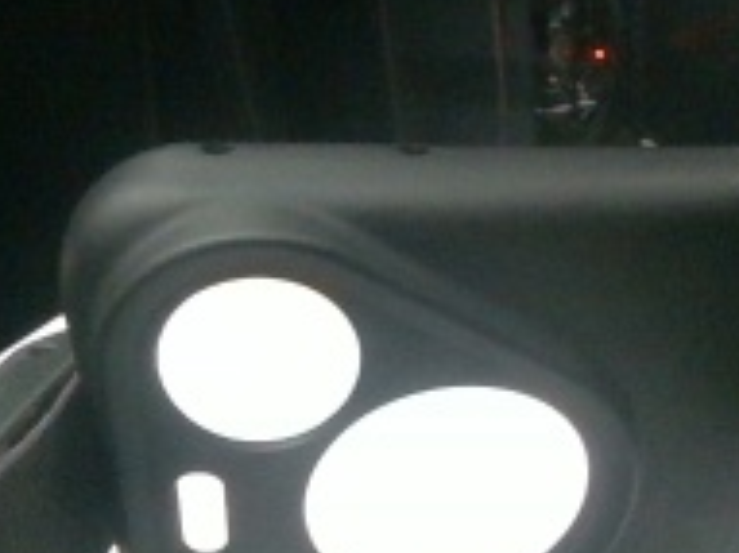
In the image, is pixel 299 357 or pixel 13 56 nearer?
pixel 299 357

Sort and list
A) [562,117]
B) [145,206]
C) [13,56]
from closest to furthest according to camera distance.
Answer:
[145,206] → [13,56] → [562,117]

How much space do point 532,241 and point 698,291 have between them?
0.055 ft

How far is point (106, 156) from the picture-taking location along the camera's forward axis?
4.801 feet

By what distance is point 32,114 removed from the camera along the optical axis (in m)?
1.321

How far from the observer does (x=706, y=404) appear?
8.1 centimetres

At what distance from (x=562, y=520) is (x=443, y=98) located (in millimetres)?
1548

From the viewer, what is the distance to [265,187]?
7.2 centimetres

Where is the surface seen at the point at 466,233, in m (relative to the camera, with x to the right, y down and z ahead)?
(0.008, -0.004, 0.073)

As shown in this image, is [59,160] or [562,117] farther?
[562,117]

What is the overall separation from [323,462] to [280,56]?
5.359 ft

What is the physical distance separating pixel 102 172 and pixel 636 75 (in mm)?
1310

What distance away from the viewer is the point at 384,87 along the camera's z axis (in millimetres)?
1613

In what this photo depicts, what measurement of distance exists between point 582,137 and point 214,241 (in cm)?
195.9

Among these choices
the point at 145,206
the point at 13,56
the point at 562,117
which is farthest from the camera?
the point at 562,117

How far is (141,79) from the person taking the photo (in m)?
1.495

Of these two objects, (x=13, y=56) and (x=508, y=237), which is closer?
(x=508, y=237)

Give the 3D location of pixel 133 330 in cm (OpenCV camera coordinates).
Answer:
(-2.0, 0.5, 7.2)

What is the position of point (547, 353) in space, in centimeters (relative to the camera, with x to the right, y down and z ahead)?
(1.6, 0.7, 7.7)

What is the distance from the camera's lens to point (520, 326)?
0.076 meters

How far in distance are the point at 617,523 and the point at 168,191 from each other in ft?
0.181

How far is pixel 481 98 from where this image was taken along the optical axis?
1.556 metres

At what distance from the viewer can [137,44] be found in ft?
4.842
